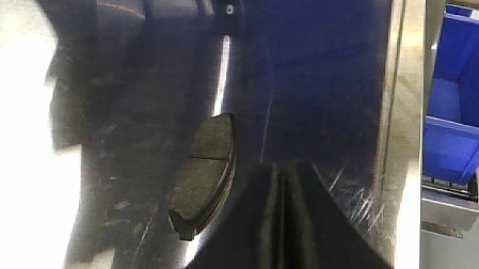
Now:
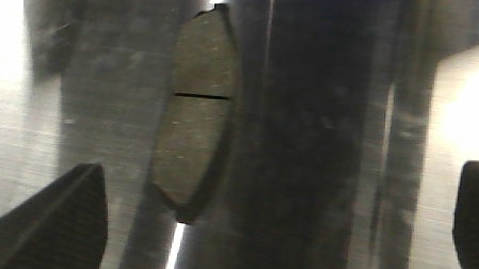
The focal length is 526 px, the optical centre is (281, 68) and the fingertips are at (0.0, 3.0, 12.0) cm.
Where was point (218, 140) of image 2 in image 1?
[218, 182]
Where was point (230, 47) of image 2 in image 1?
[233, 133]
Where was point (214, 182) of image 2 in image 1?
[212, 209]
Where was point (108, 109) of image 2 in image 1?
[142, 171]
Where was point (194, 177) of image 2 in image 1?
[199, 203]
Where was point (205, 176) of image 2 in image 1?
[206, 203]
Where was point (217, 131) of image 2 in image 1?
[218, 177]
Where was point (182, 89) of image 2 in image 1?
[197, 155]
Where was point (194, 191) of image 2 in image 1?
[197, 211]
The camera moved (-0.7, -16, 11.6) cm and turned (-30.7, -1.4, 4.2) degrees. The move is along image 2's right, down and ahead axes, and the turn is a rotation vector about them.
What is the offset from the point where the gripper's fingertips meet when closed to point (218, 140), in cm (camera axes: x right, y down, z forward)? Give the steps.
Same point in image 1: (218, 182)
Lens distortion: small
Corrected for the turn = (218, 182) rotated by (30.7, 1.4, -4.2) degrees = (228, -103)
Parallax in y = -103 - 140 = -243 px
Pixels from centre = -103 - 68 = -171 px
Depth = (focal length * move down - pixels from centre * move ahead) / parallax = (526 * (-16) - (-171) * 11.6) / (-243) = (-8416 - (-1983.6)) / (-243) = -6432.4 / (-243) = 26.5 cm
Right of the camera = (x - centre x) * depth / focal length = (218 - 281) * 26.5 / 526 = -3.2 cm
Down from the camera = (y - centre y) * depth / focal length = (140 - 68) * 26.5 / 526 = 3.6 cm
Offset = (right, down, depth) - fingertips = (-3.2, 3.6, 26.5) - (0.0, 3.0, 12.0) = (-3.2, 0.6, 14.5) cm
Between the fingers? no
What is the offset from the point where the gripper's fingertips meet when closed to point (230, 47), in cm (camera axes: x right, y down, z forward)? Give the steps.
Same point in image 1: (233, 133)
Lens distortion: small
Corrected for the turn = (233, 133) rotated by (30.7, 1.4, -4.2) degrees = (237, -159)
Parallax in y = -159 - 47 = -206 px
Pixels from centre = -159 - 68 = -227 px
Depth = (focal length * move down - pixels from centre * move ahead) / parallax = (526 * (-16) - (-227) * 11.6) / (-206) = (-8416 - (-2633.2)) / (-206) = -5782.8 / (-206) = 28.1 cm
Right of the camera = (x - centre x) * depth / focal length = (230 - 281) * 28.1 / 526 = -2.7 cm
Down from the camera = (y - centre y) * depth / focal length = (47 - 68) * 28.1 / 526 = -1.1 cm
Offset = (right, down, depth) - fingertips = (-2.7, -1.1, 28.1) - (0.0, 3.0, 12.0) = (-2.7, -4.1, 16.1) cm
Between the fingers? no
